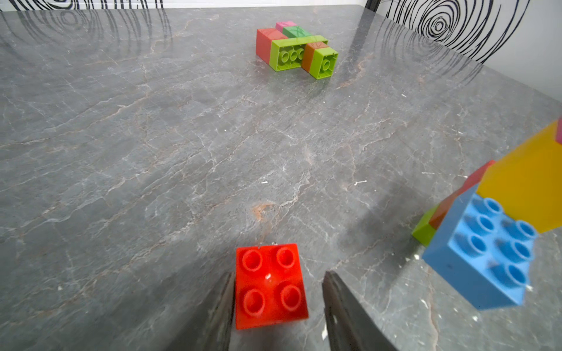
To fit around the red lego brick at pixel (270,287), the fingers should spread 1.2 in.
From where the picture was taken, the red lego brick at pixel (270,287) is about 3.5 in away.
